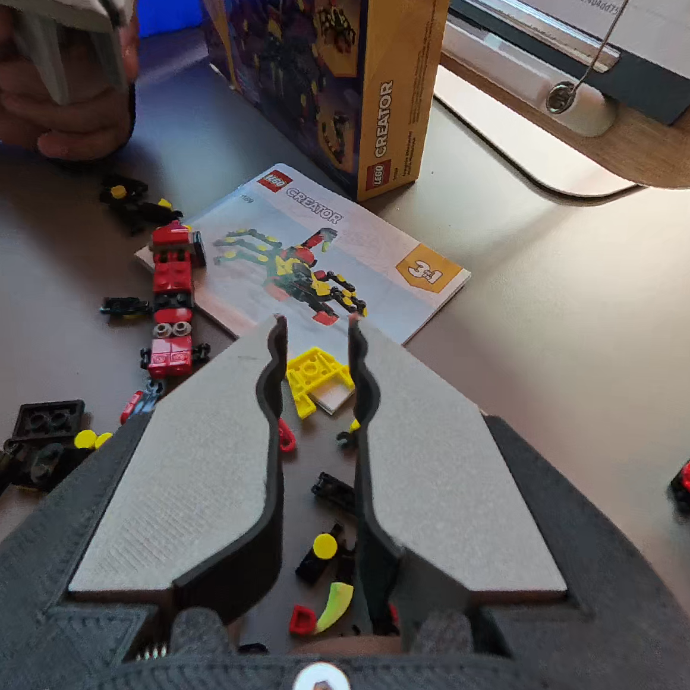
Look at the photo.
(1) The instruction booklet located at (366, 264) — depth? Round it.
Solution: About 24 cm
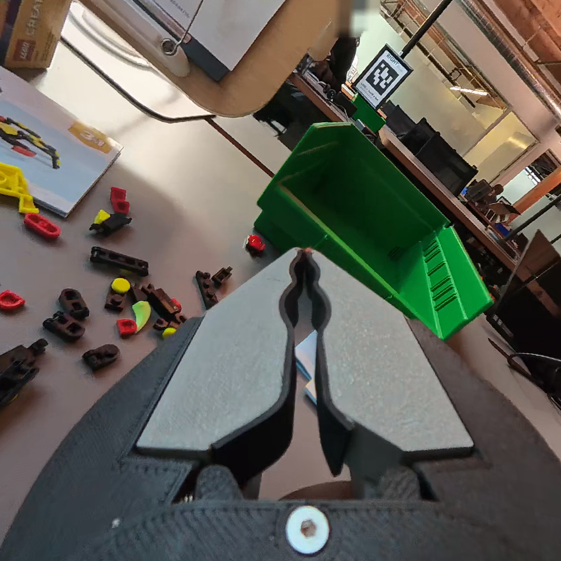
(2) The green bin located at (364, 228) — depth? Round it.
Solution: About 56 cm
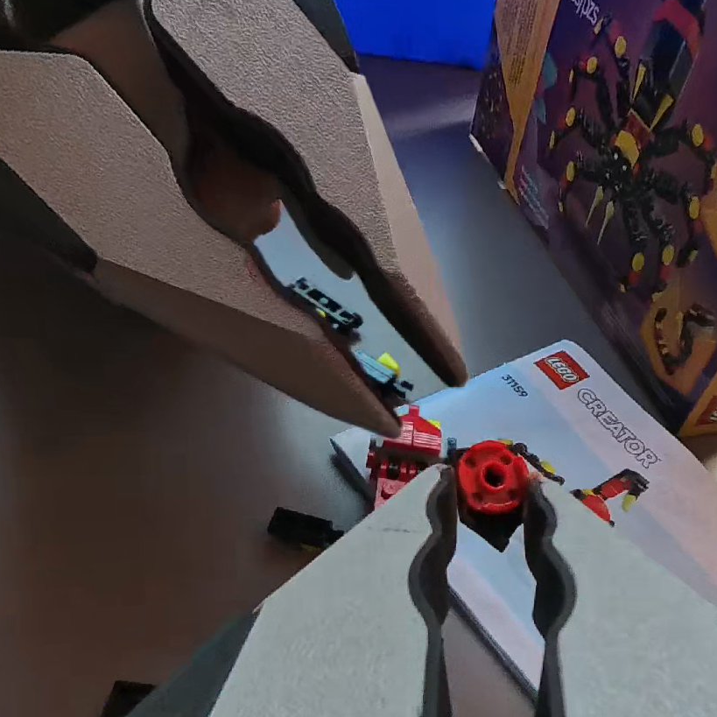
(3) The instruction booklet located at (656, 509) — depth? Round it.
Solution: About 21 cm
